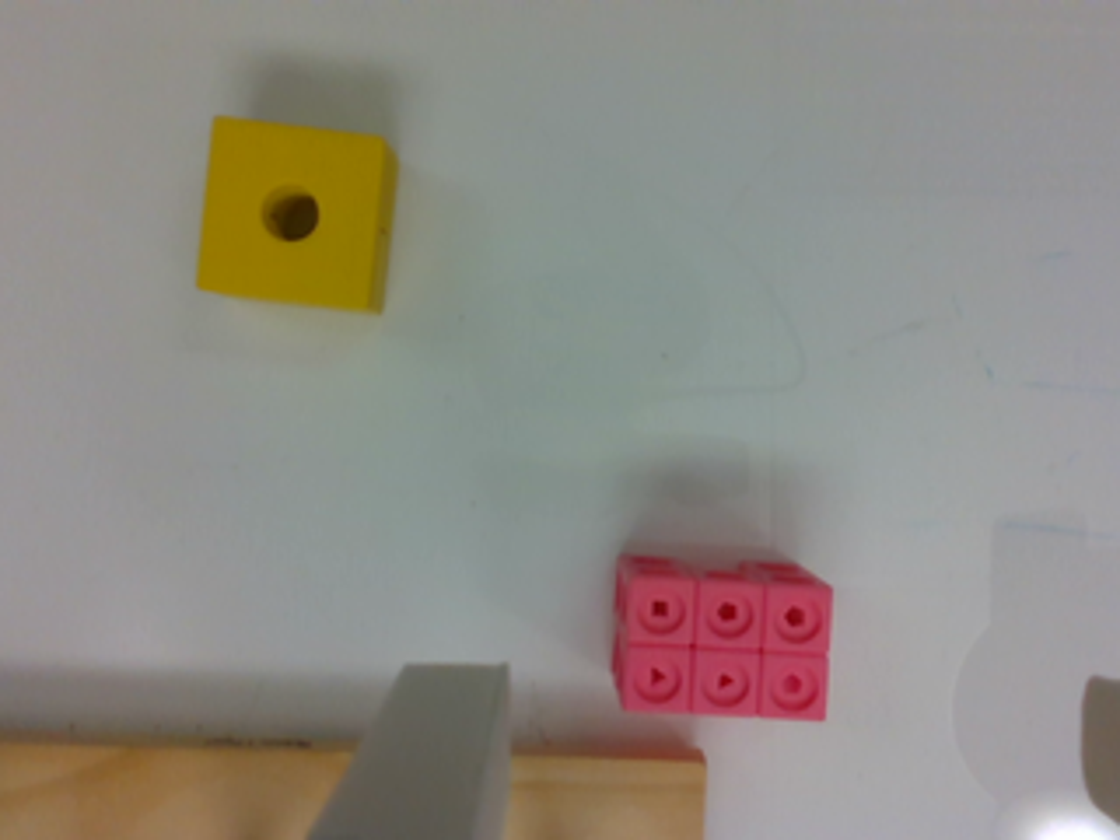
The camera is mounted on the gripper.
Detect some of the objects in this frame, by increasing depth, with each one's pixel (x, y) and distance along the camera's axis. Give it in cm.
1. pink block: [656, 596], 30.9 cm
2. pink block: [659, 680], 30.9 cm
3. pink block: [726, 684], 31.0 cm
4. pink block: [729, 603], 31.0 cm
5. pink block: [799, 607], 31.0 cm
6. pink block: [792, 687], 31.2 cm
7. wooden board: [120, 792], 32.7 cm
8. yellow cube: [295, 215], 33.1 cm

